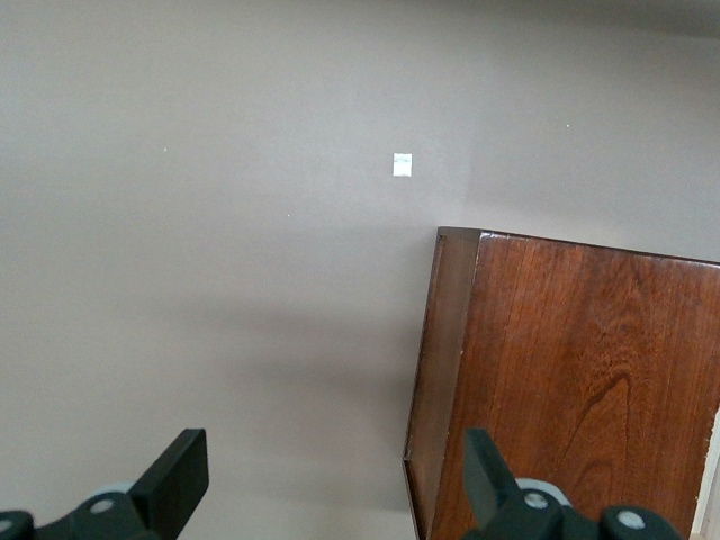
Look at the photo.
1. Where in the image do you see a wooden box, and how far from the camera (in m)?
x=574, y=384, 0.405m
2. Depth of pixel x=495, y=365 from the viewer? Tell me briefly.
0.400m.
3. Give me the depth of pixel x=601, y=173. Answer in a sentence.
Its depth is about 0.592m.
